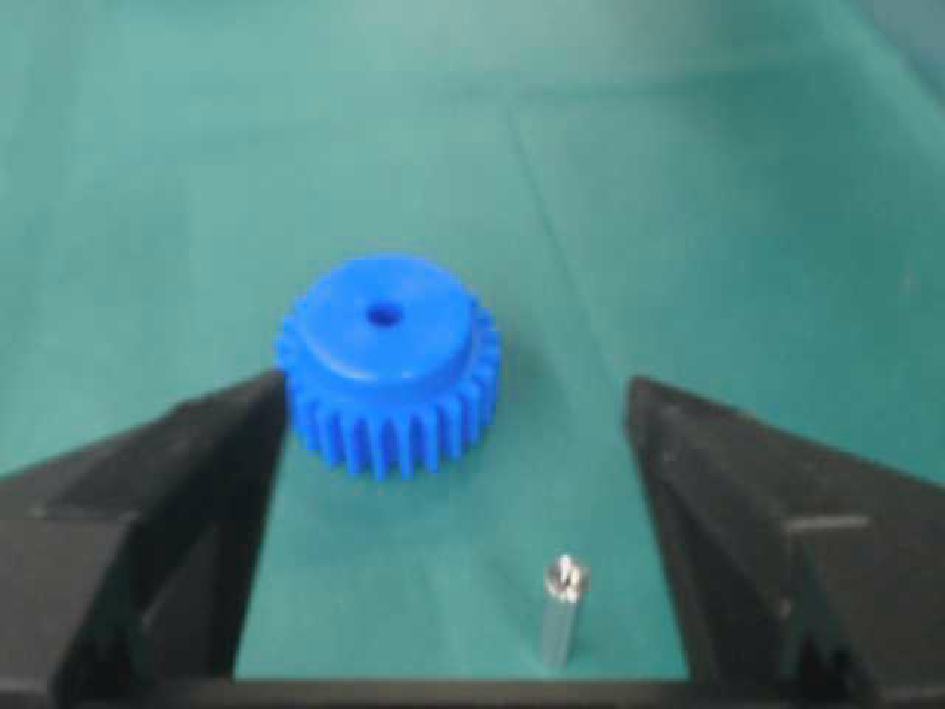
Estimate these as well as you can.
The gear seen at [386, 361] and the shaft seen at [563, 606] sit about 9.8 cm from each other.
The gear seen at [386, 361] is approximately 7.6 cm in width.
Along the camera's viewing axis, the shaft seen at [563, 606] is 26.7 cm out.
